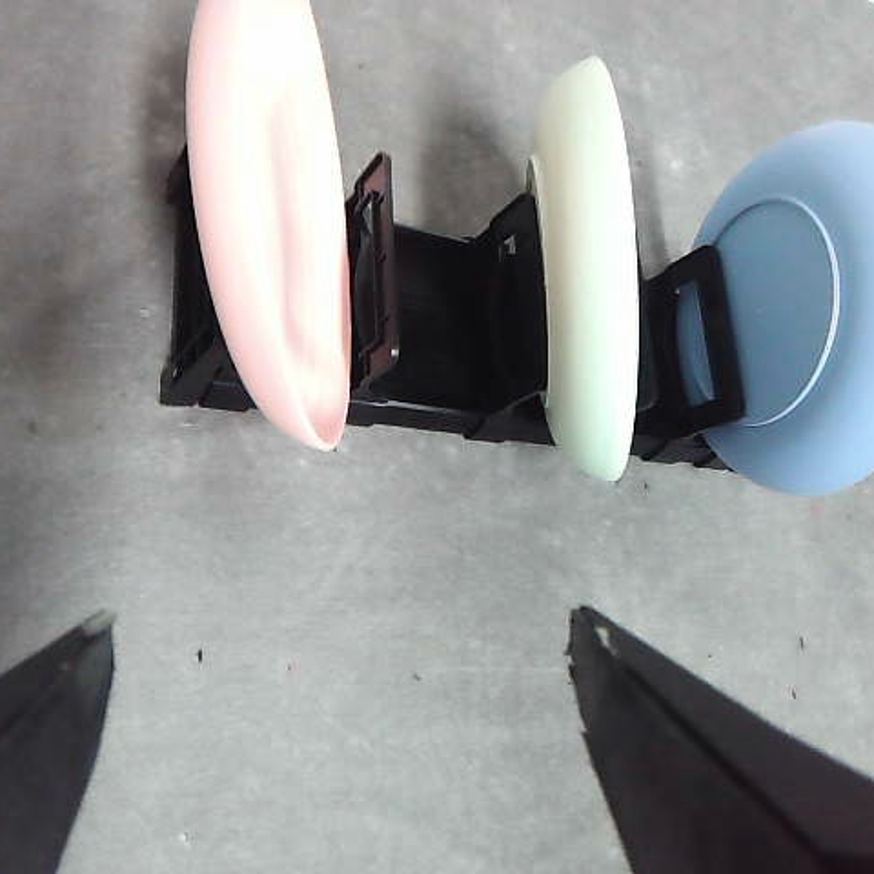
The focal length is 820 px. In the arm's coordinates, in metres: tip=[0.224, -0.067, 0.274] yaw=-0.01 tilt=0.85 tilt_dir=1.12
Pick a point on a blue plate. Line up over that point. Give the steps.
Blue plate: at (809, 228)
Where the gripper would land: (75, 728)
Error right in the image: about 0.309 m
Error up in the image: about 0.237 m
Image right, in the arm's axes = (cos(yaw), sin(yaw)) = (cos(-0.01), sin(-0.01)) = (1.000, -0.010)
Image up, in the arm's axes = (-sin(yaw), cos(yaw)) = (0.010, 1.000)
Move = error right * image right + error up * image up = 0.309 * (1.000, -0.010) + 0.237 * (0.010, 1.000) = (0.311, 0.234) m
Target = tip + move = (0.224, -0.067) + (0.311, 0.234) = (0.535, 0.167) m
Distance to move = sqrt(0.311^2 + 0.234^2) = 0.389 m
Lined up to begin with (within 0.02 m)? 0.389 >= 0.02, so no
